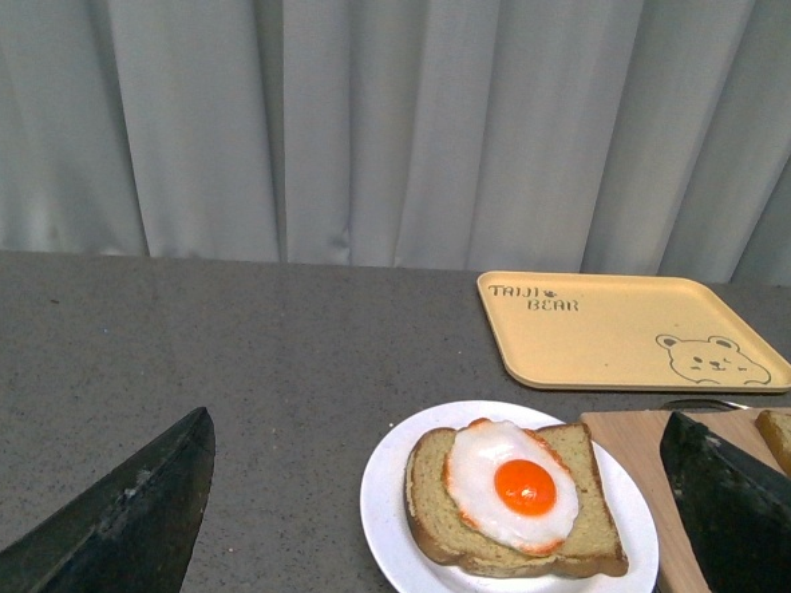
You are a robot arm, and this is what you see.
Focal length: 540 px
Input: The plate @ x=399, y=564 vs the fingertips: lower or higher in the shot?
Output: lower
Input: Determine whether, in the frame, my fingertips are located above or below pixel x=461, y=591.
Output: above
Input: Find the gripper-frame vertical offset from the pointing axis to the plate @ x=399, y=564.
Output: down 224 mm
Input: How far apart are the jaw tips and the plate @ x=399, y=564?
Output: 263 mm
